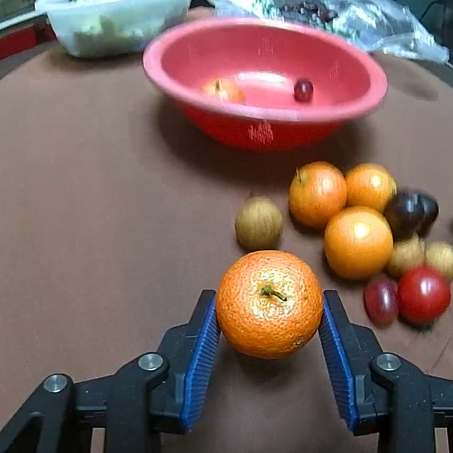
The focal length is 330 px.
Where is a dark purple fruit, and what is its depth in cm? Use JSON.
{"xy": [411, 210], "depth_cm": 16.8}
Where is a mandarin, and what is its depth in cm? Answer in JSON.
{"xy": [268, 304], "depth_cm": 10.2}
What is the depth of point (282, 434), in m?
0.13
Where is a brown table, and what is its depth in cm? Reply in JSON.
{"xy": [68, 207], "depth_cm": 18.9}
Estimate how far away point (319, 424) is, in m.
0.13
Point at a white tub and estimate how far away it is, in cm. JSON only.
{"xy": [110, 17], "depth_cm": 27.7}
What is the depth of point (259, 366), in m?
0.15
